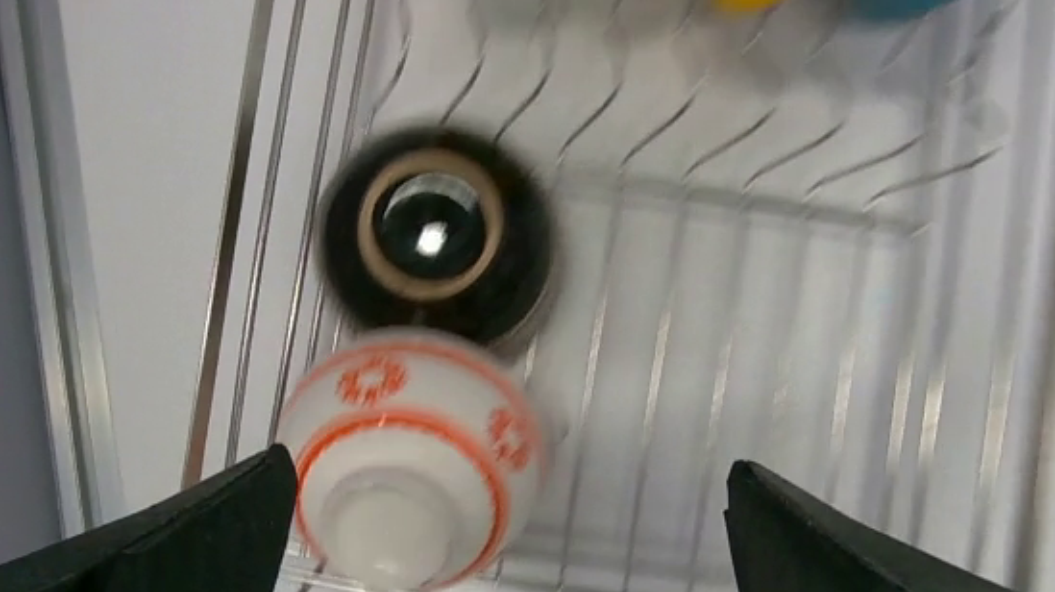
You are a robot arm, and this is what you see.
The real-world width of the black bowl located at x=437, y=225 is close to 3.8 in.
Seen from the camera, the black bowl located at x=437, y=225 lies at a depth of 11.3 in.
